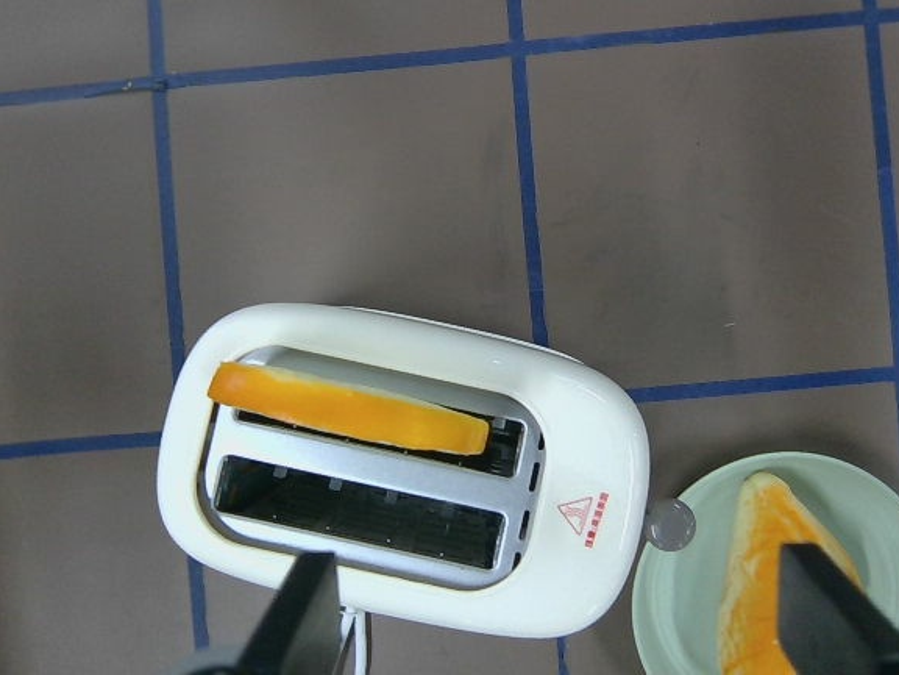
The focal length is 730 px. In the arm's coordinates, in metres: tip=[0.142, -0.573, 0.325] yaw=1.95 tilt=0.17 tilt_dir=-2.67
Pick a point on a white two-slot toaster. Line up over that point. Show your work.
White two-slot toaster: pixel (405, 549)
Where the gripper would land: (533, 448)
Offset right in the picture ≈ -0.060 m
Offset up in the picture ≈ -0.044 m
Picture right, in the arm's axes = (cos(yaw), sin(yaw)) = (cos(1.95), sin(1.95)) = (-0.370, 0.929)
Picture up, in the arm's axes = (-sin(yaw), cos(yaw)) = (-0.929, -0.370)
Move = offset right × picture right + offset up × picture up = -0.060 × (-0.370, 0.929) + (-0.044) × (-0.929, -0.370) = (0.063, -0.039) m
Target = tip + move = (0.142, -0.573) + (0.063, -0.039) = (0.205, -0.612) m
Distance to move = √(0.063² + (-0.039)²) = 0.074 m
Lined up before the move (within 0.02 m)? 0.074 ≥ 0.02, so no
